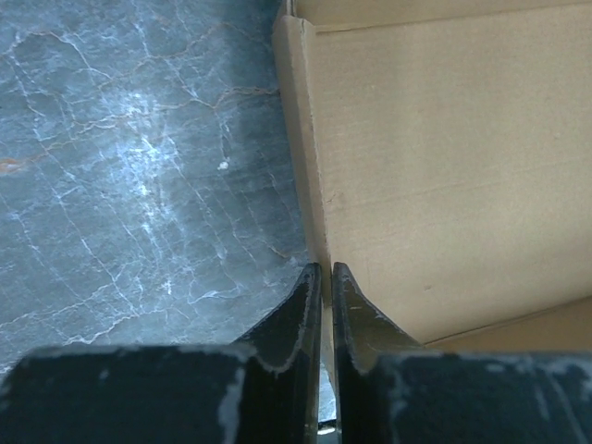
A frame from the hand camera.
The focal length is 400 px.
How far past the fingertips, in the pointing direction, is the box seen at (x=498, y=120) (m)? roughly 0.090 m
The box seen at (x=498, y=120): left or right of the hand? right
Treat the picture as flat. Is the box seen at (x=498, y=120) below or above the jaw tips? above
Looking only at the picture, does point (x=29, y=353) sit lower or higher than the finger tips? lower
